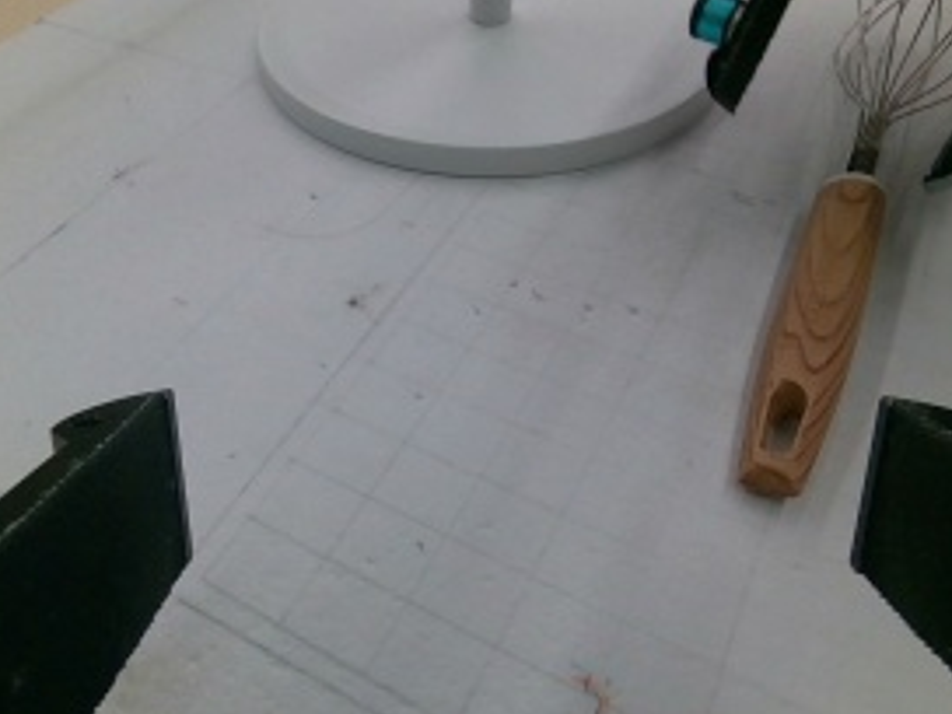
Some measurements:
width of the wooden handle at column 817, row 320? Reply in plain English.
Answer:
The wooden handle at column 817, row 320 is roughly 2.1 centimeters across.
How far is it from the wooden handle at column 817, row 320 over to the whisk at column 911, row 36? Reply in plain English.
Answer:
The 3D distance between the wooden handle at column 817, row 320 and the whisk at column 911, row 36 comes to 23.0 centimeters.
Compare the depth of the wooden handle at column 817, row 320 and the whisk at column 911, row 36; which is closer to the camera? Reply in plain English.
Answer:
For the wooden handle at column 817, row 320 versus the whisk at column 911, row 36, closer to the camera is the wooden handle.
